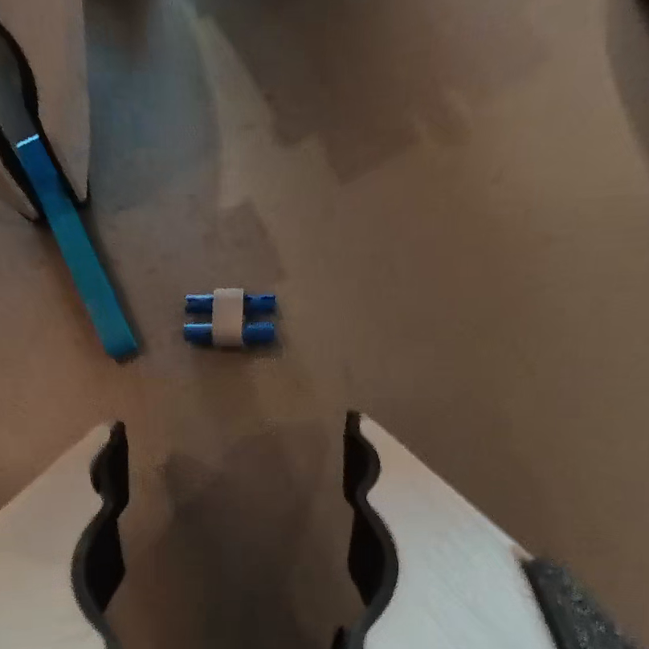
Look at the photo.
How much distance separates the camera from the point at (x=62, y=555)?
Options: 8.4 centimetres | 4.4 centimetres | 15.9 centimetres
8.4 centimetres
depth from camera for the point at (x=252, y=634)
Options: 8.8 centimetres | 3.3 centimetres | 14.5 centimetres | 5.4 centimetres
14.5 centimetres
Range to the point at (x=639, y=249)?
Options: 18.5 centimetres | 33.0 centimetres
18.5 centimetres
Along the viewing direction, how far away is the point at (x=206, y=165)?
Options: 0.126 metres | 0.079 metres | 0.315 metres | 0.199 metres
0.199 metres
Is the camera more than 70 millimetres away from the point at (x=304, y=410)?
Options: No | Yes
Yes
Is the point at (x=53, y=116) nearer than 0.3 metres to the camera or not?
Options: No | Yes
Yes
